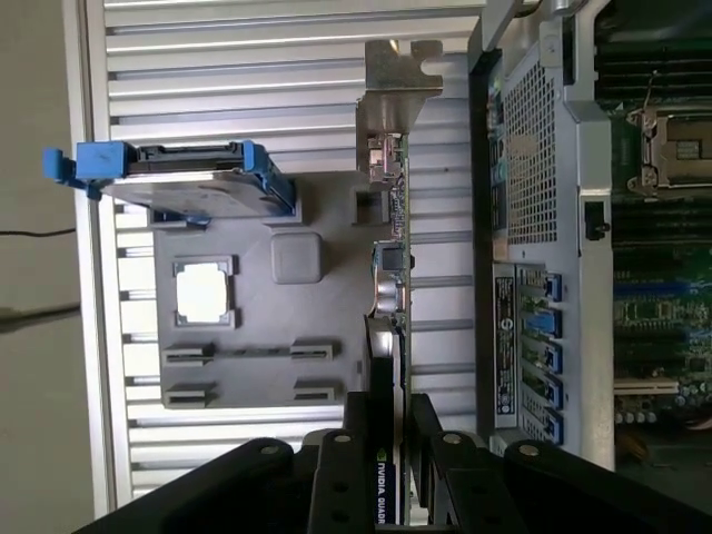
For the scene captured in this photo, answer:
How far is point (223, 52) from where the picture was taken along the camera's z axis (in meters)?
0.39

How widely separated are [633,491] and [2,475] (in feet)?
5.76

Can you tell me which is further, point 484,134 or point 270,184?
point 484,134

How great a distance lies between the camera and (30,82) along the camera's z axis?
1.26 m

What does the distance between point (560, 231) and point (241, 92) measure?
296 millimetres

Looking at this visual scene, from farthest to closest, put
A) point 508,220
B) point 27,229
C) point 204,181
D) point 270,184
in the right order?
1. point 27,229
2. point 508,220
3. point 270,184
4. point 204,181

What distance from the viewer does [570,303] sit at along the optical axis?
23.2cm

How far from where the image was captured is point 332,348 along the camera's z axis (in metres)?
0.37

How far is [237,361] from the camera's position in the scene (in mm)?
390

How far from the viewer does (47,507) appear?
131.4 cm

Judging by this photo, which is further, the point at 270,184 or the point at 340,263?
the point at 340,263

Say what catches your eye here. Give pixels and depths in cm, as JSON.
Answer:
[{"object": "bracket", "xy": [395, 83], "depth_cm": 13.7}]

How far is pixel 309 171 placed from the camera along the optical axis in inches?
15.19

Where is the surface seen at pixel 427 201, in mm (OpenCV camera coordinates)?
(63, -62, 390)

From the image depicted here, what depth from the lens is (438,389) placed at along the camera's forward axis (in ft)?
1.30

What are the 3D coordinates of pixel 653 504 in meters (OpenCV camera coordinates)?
(0.058, 0.046, 0.086)

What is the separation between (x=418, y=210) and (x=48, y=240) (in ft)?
4.24

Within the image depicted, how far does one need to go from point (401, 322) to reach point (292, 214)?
0.22 meters
